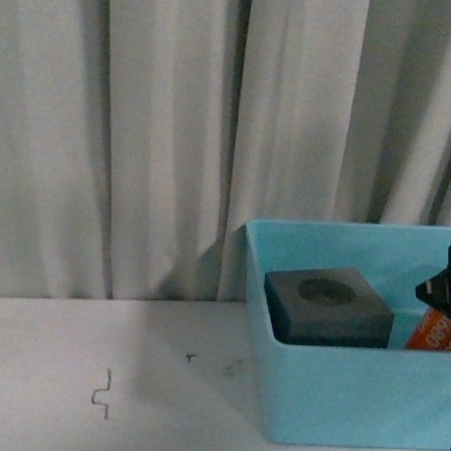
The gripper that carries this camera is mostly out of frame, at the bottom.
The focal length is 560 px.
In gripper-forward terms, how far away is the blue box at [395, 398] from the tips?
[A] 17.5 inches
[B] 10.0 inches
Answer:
[B]
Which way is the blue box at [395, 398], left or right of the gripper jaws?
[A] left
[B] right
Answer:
[B]
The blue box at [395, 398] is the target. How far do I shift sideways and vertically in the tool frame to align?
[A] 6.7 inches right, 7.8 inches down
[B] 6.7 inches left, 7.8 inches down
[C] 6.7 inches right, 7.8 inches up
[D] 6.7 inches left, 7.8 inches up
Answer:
[A]
